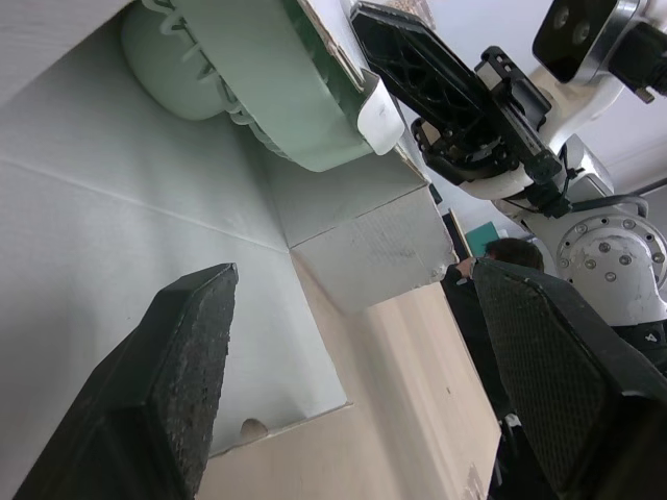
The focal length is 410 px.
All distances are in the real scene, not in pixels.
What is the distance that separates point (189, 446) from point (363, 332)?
215mm

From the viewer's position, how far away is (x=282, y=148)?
14.8 cm

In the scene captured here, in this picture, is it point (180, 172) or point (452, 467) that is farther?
point (452, 467)

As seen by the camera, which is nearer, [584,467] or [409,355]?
[584,467]

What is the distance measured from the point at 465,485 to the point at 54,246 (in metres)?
0.348

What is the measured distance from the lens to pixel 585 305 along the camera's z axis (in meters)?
0.069

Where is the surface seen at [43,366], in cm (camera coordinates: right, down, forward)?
(-6.1, 2.4, 8.4)

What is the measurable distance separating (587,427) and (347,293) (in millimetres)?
190

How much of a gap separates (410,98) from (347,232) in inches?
2.90

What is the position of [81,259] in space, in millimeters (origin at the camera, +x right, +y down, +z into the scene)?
(-65, 2, 104)

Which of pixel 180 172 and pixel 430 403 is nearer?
pixel 180 172

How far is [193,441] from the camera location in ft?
0.225

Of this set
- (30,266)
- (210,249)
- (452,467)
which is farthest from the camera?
(452,467)

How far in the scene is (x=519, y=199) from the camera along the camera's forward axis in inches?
9.01

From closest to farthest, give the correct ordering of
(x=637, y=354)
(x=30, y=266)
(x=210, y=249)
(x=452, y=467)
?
(x=637, y=354) → (x=30, y=266) → (x=210, y=249) → (x=452, y=467)

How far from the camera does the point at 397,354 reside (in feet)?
1.063

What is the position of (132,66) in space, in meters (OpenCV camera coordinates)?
(-0.072, -0.065, 0.144)

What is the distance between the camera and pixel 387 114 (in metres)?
0.148

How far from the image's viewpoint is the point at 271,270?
19.0 centimetres

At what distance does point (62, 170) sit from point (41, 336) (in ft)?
0.154

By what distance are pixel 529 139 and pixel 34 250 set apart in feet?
0.573

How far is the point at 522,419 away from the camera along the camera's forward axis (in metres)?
0.077

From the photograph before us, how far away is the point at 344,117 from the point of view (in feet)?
0.453
